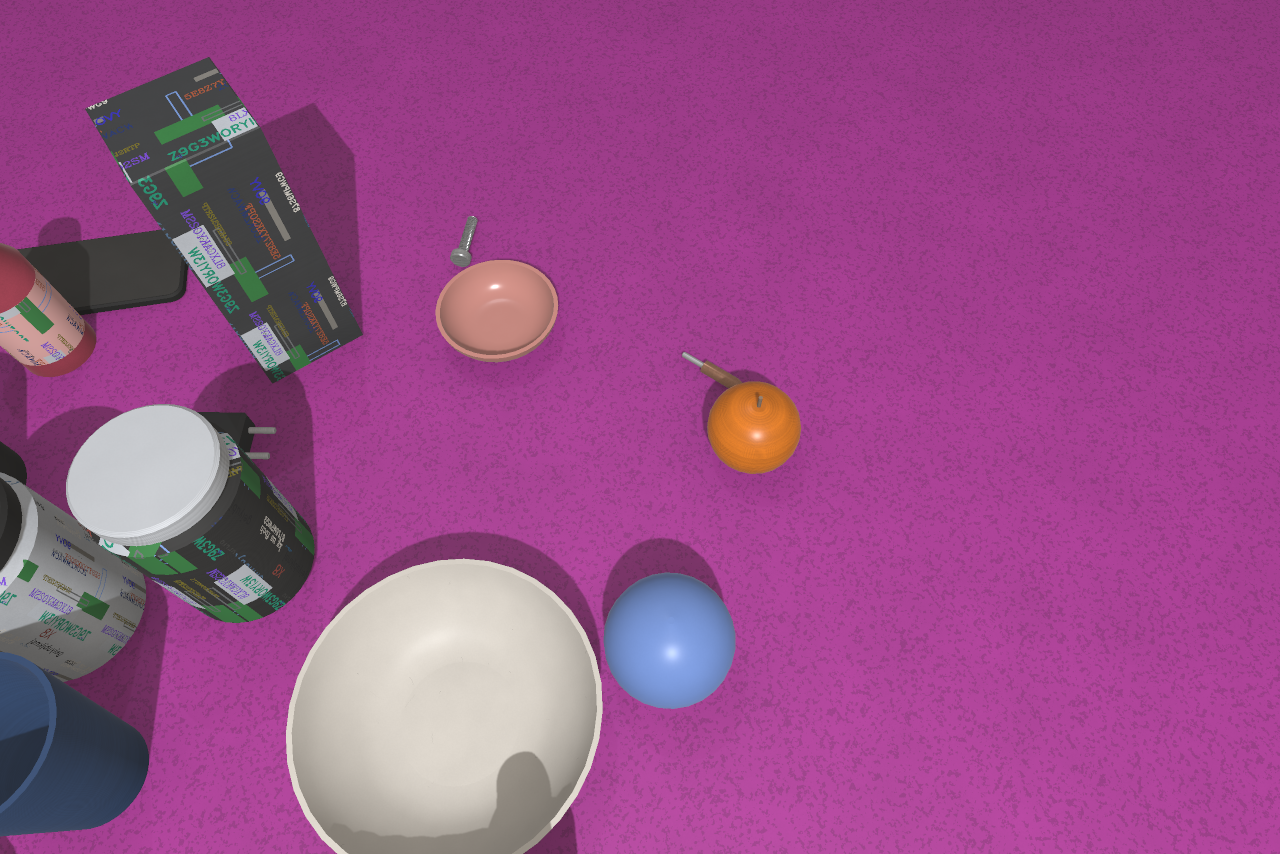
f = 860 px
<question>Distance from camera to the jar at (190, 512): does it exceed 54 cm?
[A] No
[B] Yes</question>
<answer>A</answer>
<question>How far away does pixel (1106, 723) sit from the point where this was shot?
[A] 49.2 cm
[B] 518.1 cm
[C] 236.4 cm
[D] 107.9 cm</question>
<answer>A</answer>
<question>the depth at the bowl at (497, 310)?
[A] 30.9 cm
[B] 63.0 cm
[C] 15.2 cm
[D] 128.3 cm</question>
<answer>B</answer>
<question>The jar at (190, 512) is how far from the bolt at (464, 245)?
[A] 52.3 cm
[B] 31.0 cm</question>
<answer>B</answer>
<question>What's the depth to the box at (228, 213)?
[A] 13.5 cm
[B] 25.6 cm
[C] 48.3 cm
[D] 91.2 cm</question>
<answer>C</answer>
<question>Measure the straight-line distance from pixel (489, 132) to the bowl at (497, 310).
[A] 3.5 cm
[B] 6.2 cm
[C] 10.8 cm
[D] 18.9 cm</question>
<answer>D</answer>
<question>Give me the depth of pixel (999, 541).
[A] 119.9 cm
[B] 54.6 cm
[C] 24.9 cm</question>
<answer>B</answer>
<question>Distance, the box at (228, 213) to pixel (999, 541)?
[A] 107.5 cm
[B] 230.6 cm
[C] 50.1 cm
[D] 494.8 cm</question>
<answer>C</answer>
